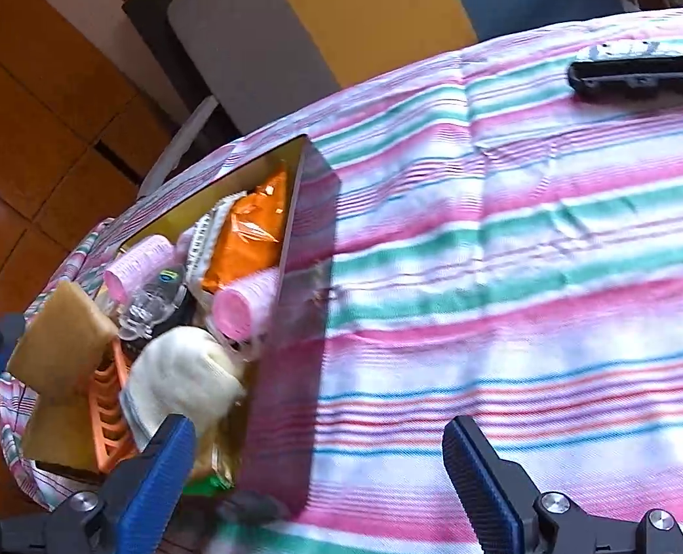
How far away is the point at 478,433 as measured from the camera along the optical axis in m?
0.10

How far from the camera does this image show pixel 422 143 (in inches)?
11.44

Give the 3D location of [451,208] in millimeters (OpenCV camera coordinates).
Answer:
(68, -43, 241)

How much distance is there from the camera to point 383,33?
80.4cm

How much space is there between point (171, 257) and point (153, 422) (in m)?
0.16

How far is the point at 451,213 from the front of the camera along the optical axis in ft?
0.78

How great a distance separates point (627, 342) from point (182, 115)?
1697 millimetres

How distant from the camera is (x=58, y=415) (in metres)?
0.24

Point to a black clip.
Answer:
[638,77]

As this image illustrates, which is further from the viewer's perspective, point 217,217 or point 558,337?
point 217,217

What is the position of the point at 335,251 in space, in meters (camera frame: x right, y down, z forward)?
(-0.004, -0.018, 0.279)

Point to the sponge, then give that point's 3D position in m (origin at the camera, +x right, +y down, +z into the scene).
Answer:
(58, 342), at (-0.188, 0.040, 0.218)

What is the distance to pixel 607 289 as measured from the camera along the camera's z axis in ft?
0.52

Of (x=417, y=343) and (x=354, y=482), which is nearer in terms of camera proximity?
(x=354, y=482)

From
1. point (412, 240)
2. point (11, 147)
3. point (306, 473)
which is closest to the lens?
point (306, 473)

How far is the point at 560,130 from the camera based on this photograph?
0.23 m

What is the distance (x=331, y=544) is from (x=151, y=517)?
0.355ft

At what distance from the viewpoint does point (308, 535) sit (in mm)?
160

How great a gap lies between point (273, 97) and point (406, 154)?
0.85 meters

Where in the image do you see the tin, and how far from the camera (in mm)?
(293, 218), 235 mm
